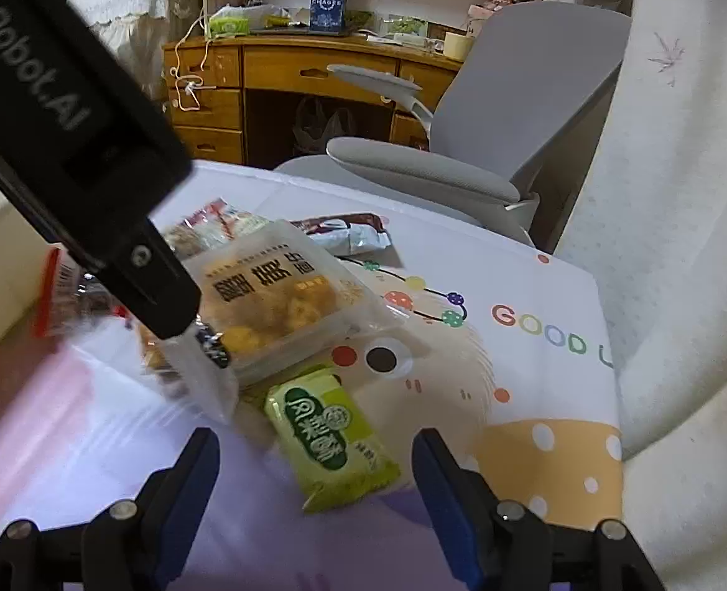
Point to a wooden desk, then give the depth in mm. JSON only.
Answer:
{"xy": [283, 88], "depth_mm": 1028}

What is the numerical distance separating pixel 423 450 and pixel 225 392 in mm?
94

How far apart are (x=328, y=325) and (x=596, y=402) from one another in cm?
18.9

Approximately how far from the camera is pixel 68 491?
12.8cm

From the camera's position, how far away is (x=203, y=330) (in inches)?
6.50

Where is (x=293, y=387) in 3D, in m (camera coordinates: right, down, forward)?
(-0.033, 0.044, 0.176)

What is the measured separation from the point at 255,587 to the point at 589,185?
1.549 feet

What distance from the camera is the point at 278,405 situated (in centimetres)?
16.8

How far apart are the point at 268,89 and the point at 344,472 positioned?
118.1 cm

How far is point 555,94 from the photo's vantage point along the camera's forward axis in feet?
1.470

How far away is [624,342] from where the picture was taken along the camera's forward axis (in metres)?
0.321

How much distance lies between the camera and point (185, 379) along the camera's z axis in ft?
0.533

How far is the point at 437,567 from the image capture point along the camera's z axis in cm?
13.8

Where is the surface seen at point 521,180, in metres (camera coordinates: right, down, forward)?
(0.232, -0.170, 0.505)

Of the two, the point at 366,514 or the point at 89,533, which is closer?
the point at 89,533

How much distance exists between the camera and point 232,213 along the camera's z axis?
28.7cm

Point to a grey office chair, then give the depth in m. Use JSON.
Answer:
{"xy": [470, 155], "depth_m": 0.650}

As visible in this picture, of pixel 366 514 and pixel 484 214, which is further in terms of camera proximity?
pixel 484 214

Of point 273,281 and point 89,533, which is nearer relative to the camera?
point 89,533
